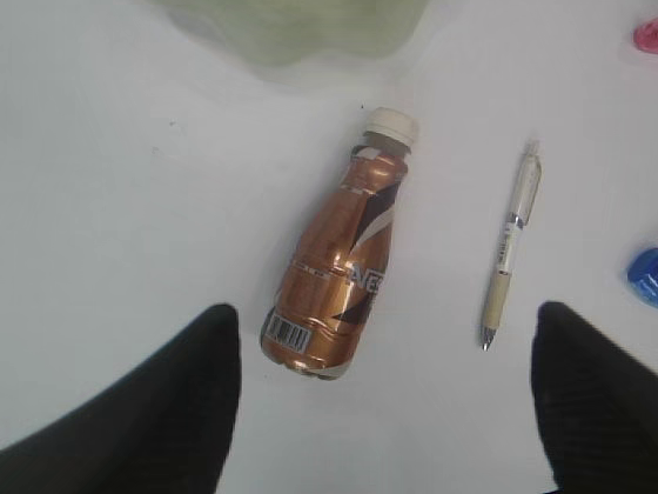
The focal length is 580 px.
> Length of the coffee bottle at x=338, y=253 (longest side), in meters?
0.163
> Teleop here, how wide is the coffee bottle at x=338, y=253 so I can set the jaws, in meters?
0.054
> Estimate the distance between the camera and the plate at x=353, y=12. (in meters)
0.385
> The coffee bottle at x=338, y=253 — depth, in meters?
0.333
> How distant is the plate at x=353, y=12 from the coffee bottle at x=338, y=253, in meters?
0.163
